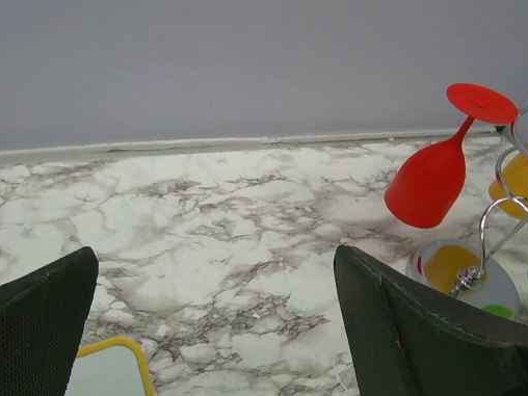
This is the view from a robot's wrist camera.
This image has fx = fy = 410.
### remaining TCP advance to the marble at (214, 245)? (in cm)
23.2 cm

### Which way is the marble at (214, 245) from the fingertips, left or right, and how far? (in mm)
left by 19 mm

